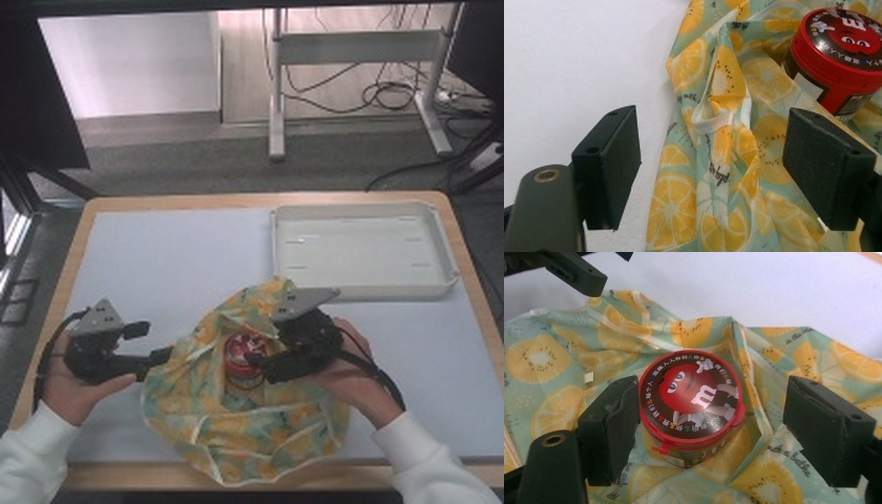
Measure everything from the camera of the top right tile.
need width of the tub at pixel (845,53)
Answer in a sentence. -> In reality, the tub at pixel (845,53) is 6.4 cm wide.
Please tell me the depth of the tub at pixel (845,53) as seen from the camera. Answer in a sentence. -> The z-distance from the camera to the tub at pixel (845,53) is 15.3 cm.
